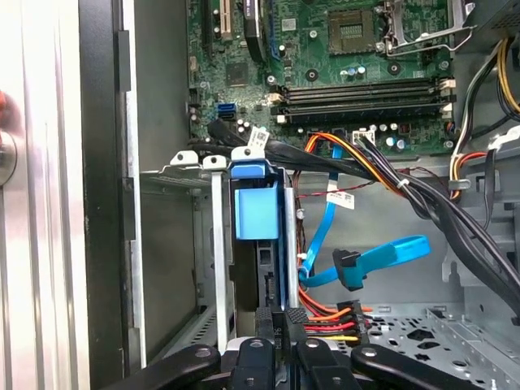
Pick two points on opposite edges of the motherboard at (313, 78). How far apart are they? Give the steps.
Real size ≈ 23.9 cm
Opposite edges: (189, 78), (452, 78)
Size in pixels = 452 − 189 = 263 px
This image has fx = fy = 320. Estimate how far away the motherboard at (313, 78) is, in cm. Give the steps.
Depth = focal length × real size / size in pixels = 320 × 23.9 / 263 = 29.1 cm
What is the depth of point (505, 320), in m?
0.239
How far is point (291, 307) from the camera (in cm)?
15.7
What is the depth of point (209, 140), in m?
0.302
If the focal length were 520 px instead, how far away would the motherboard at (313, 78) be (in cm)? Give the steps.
Depth = focal length × real size / size in pixels = 520 × 23.9 / 263 = 47.3 cm
